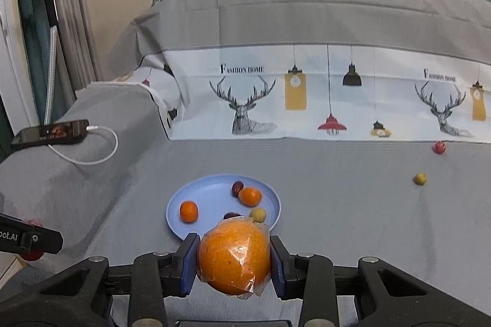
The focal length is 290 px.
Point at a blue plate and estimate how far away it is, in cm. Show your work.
Position in the image: (176, 224)
Opposite edges: (166, 210), (279, 199)
Span in the image = √((279 − 166)² + (210 − 199)²) = 114 px
Actual span ≈ 19.9 cm
Depth = focal length × actual span / span in the image = 290 × 19.9 / 114 = 50.6 cm
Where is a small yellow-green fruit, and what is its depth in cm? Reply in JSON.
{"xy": [419, 179], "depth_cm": 52.2}
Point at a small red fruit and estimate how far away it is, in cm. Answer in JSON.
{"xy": [439, 148], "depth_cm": 59.5}
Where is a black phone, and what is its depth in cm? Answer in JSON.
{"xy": [51, 133], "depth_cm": 46.7}
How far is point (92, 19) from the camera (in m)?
1.015
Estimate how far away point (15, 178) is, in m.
0.374
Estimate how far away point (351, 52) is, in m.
0.724
